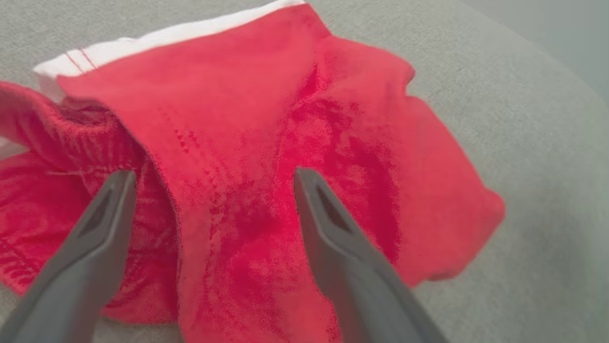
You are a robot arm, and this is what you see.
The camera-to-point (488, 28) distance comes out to 426 mm.
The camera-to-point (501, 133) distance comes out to 329 mm.
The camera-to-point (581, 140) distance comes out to 376 mm.
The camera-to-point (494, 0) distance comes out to 882 mm.
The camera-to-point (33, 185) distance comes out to 124 mm.
